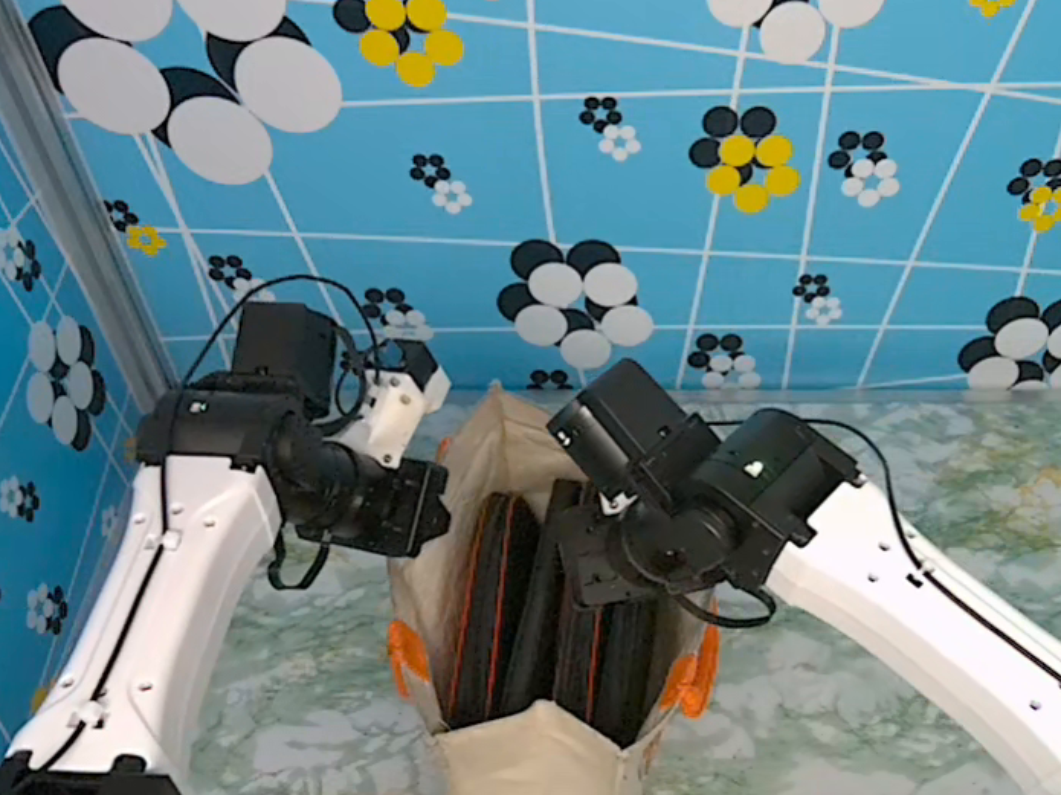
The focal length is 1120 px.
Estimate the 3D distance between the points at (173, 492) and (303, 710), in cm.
48.3
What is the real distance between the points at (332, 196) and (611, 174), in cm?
26.8
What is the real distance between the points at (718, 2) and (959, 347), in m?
0.482
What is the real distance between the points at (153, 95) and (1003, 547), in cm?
89.0
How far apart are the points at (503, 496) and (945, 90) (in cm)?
52.7
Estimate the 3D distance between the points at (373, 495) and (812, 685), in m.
0.464
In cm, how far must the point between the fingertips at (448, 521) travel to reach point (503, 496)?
9.0
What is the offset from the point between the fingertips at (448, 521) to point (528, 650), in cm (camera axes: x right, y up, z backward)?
6.2, -9.6, 1.4
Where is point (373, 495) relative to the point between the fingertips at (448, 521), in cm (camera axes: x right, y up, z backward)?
-3.0, 1.9, 11.7
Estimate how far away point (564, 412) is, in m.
0.626
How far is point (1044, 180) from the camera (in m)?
1.069
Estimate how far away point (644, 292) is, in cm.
117.4
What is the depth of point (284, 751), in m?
0.970
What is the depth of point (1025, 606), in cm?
105.7
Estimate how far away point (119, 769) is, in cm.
45.8
